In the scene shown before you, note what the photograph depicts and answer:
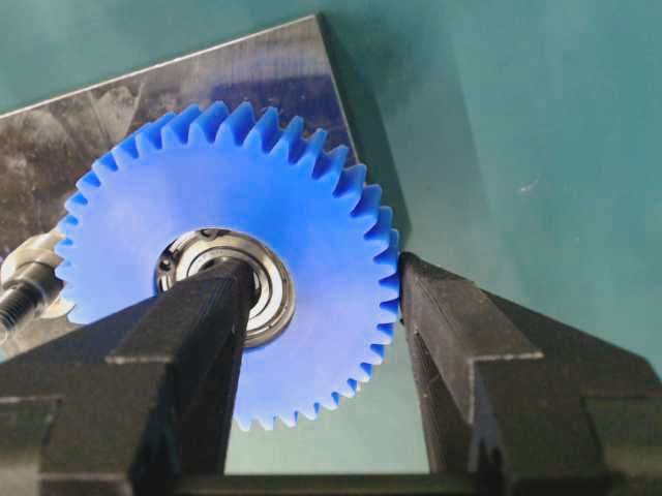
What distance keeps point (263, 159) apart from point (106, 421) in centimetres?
7.7

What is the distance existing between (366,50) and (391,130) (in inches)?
1.15

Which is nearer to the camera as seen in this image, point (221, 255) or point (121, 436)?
point (121, 436)

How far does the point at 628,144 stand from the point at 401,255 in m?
0.131

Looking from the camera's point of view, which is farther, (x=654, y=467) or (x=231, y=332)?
(x=231, y=332)

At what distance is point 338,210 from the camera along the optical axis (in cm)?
14.7

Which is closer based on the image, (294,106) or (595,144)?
(294,106)

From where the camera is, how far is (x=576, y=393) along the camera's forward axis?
8.0 cm

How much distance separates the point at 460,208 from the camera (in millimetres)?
250

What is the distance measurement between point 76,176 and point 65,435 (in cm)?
16.2

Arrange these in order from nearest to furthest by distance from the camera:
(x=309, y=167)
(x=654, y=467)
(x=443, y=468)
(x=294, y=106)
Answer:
(x=654, y=467) → (x=443, y=468) → (x=309, y=167) → (x=294, y=106)

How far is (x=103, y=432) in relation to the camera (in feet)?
0.258

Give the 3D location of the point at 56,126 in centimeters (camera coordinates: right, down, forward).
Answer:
(-8.8, -4.3, 21.8)

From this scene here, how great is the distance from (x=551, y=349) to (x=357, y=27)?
0.535 feet

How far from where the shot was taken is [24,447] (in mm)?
79

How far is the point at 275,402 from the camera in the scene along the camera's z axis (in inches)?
6.73

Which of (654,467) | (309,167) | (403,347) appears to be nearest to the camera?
(654,467)

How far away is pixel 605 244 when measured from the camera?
9.92 inches

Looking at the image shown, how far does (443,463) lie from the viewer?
0.119 metres

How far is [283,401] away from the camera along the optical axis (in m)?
0.171

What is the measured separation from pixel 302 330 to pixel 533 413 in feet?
0.291

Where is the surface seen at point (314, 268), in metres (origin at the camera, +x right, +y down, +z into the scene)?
(-0.003, 0.002, 0.154)

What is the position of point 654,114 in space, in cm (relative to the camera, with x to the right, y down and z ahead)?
(11.3, -5.0, 23.2)
